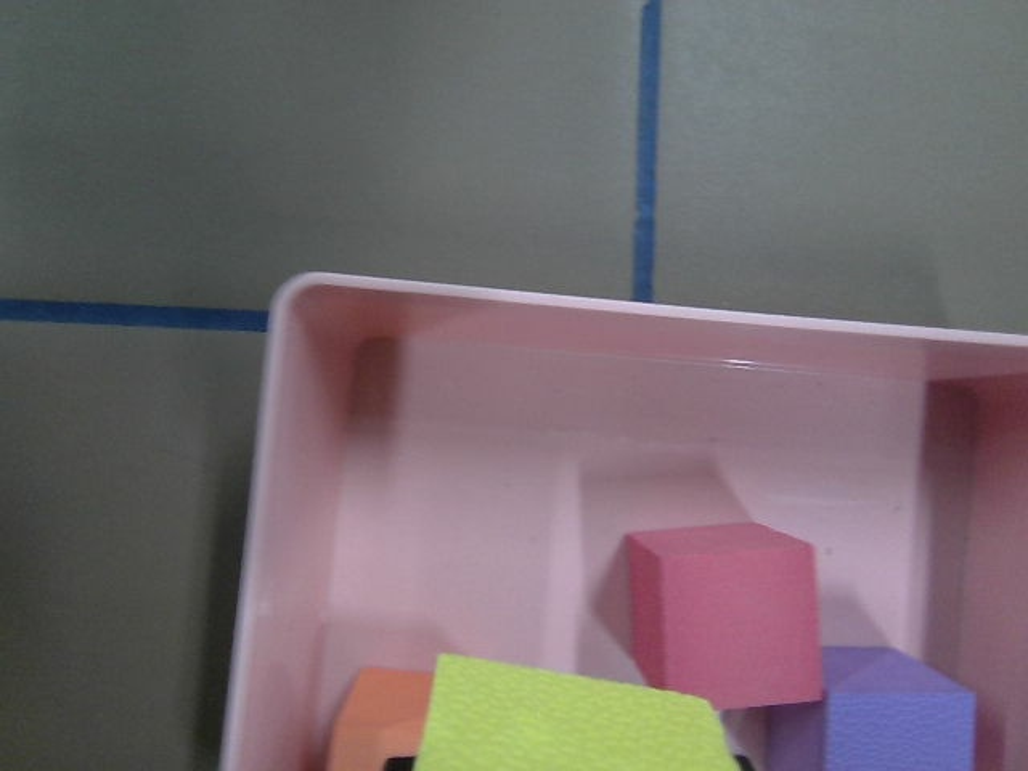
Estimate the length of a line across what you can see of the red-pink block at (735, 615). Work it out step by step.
True size ~ 7.6 cm
Opposite edges: (633, 623), (817, 610)
Size in pixels = sqrt((817 - 633)**2 + (623 - 610)**2) = 184 px
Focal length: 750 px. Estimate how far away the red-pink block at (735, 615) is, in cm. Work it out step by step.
Depth = focal length * true size / size in pixels = 750 * 7.6 / 184 = 31.0 cm
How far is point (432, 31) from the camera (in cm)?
35.4
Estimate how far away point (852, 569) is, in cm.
35.1
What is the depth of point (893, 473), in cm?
35.2
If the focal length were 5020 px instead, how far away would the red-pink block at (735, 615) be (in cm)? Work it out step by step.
Depth = focal length * true size / size in pixels = 5020 * 7.6 / 184 = 207.3 cm
